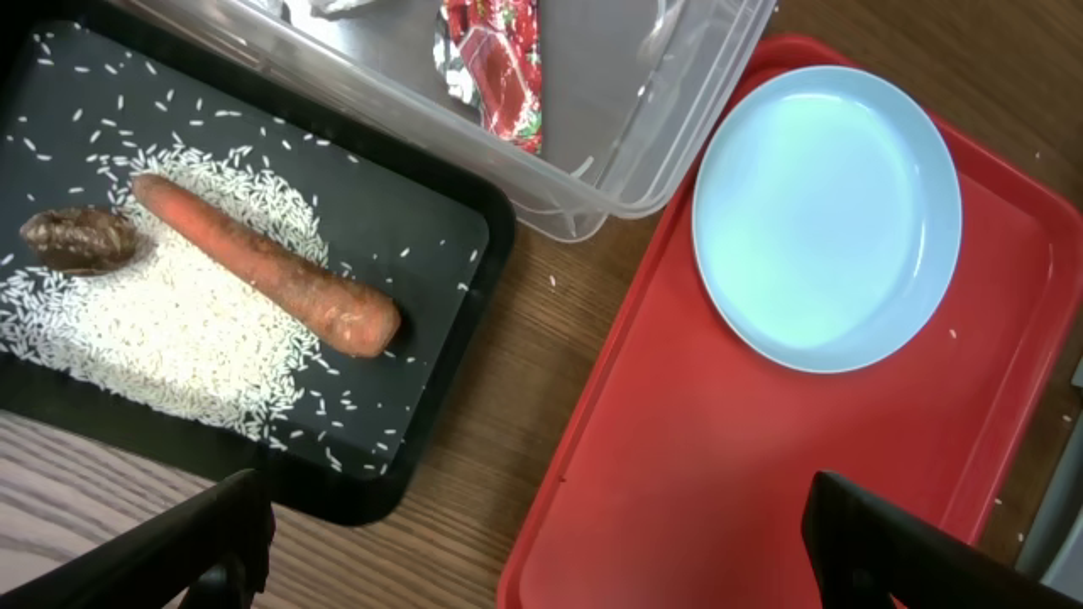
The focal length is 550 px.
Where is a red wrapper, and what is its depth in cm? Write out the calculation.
Location: (491, 26)
Opposite edges: (445, 76), (540, 76)
Apparent size = 540 − 445 = 95 px
Physical size ≈ 5.1 cm
Distance = focal length × physical size ÷ apparent size = 550 × 5.1 ÷ 95 = 29.5 cm
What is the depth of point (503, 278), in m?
0.318
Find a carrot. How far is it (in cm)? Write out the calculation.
Location: (344, 310)
Opposite edges: (149, 210), (391, 338)
Apparent size = √((391 − 149)² + (338 − 210)²) = 274 px
Physical size ≈ 13.4 cm
Distance = focal length × physical size ÷ apparent size = 550 × 13.4 ÷ 274 = 26.9 cm
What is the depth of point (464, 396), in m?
0.317
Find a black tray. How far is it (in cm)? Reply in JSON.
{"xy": [351, 498], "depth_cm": 29.3}
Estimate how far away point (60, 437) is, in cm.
28.0
